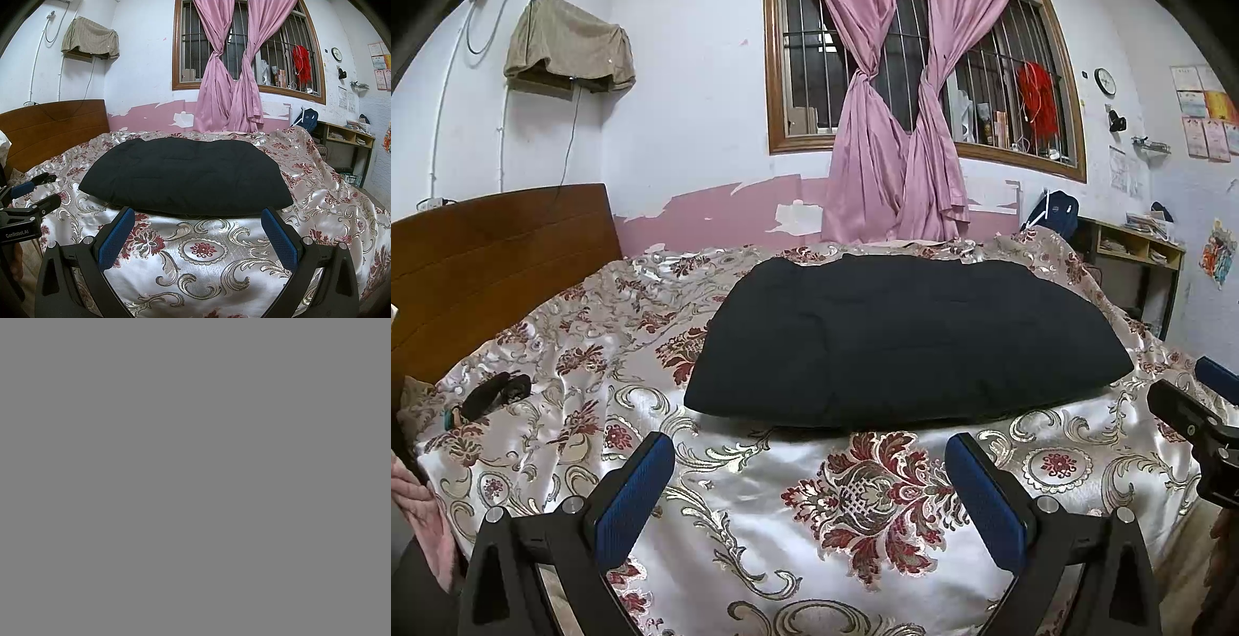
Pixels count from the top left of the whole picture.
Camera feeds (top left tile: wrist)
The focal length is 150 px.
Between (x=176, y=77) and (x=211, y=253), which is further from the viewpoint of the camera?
(x=176, y=77)

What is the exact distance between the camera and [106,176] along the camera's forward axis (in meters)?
0.337

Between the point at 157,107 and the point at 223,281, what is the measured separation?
1613 millimetres

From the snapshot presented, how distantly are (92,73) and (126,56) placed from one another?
1.507 ft

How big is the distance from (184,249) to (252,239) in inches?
5.18

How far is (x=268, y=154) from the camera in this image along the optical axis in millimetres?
833

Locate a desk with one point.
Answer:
(347, 139)

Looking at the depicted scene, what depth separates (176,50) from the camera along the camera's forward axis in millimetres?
1253

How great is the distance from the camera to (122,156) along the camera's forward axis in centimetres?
39.7

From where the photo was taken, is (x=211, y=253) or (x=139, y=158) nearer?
(x=211, y=253)

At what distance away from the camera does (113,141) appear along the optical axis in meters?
1.307

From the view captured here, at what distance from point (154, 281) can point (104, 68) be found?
7.033ft

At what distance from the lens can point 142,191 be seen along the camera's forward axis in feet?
1.013

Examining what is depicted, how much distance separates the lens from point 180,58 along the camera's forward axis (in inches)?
51.99

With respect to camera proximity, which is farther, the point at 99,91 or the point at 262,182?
the point at 99,91

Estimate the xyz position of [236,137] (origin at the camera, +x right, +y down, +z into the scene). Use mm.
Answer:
(298, -211, 1092)

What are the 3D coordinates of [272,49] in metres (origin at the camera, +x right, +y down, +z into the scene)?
(0.840, -1.276, 1.128)

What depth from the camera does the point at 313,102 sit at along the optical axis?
47.31 inches
